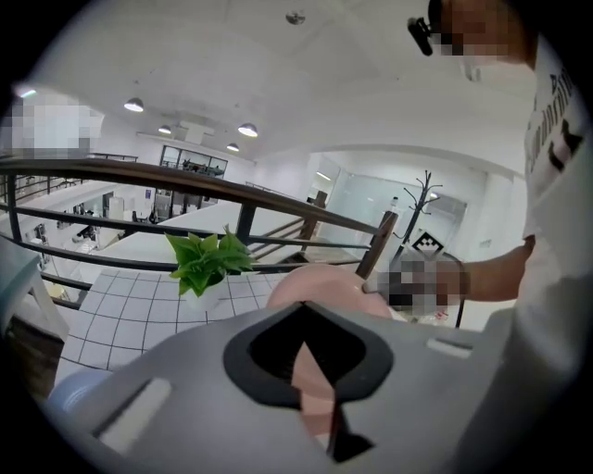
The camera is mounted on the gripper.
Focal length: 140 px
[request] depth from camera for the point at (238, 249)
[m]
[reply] Depth: 0.336 m.
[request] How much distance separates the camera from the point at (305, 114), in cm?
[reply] Maybe 292.0 cm.
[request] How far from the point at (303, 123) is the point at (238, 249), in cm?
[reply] The distance is about 388.5 cm.
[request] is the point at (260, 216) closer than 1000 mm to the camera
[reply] nope
